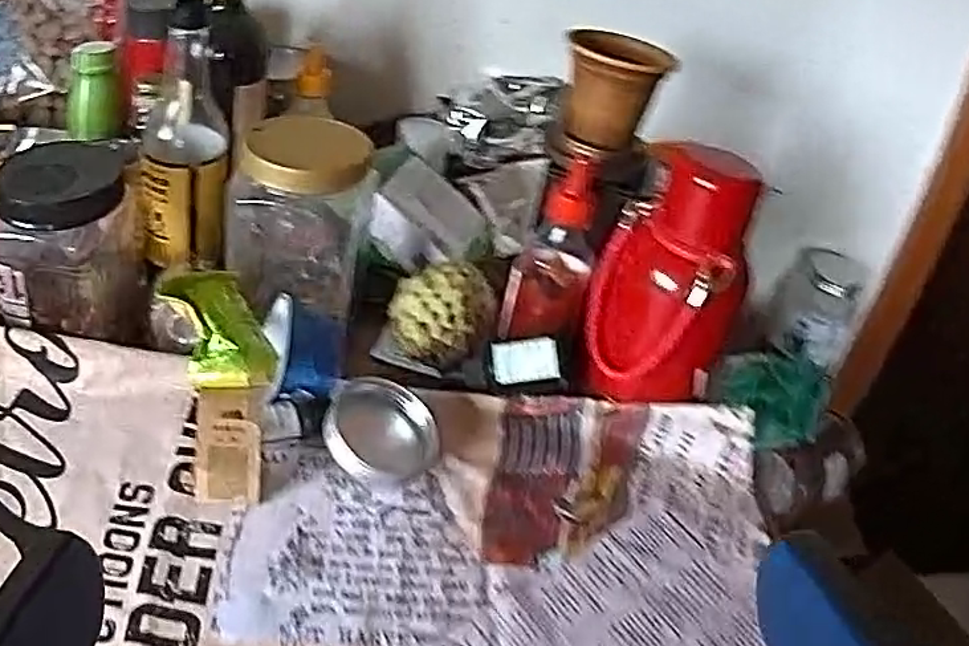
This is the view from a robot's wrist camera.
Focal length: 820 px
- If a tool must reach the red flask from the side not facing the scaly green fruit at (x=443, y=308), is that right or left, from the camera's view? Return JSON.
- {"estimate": "right"}
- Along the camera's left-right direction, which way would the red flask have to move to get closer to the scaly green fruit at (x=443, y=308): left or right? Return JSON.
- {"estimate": "left"}
